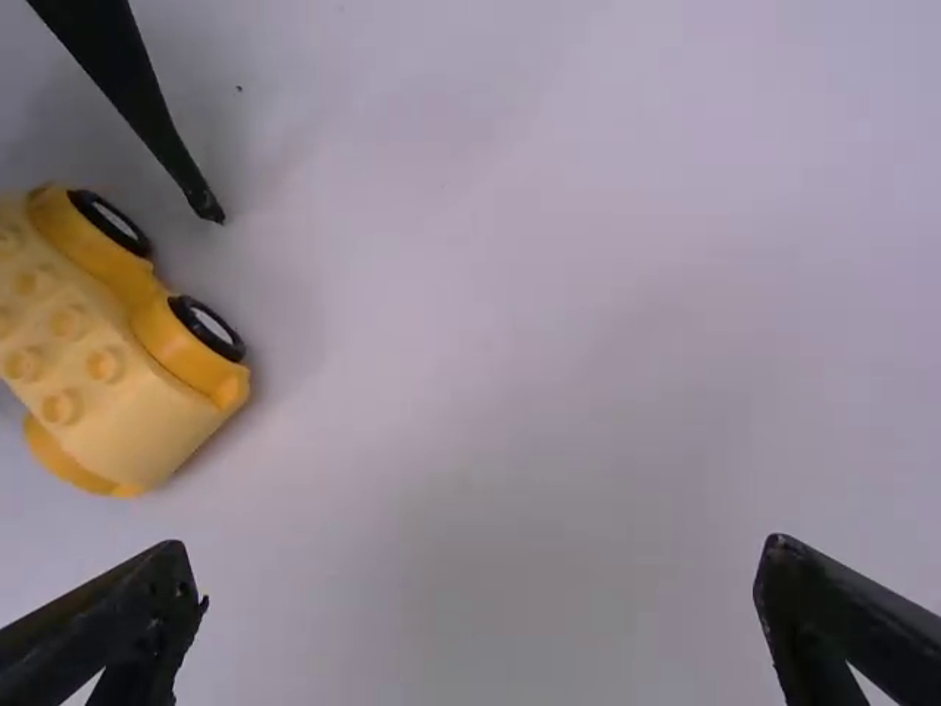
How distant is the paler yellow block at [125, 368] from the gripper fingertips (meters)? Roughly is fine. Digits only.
0.11

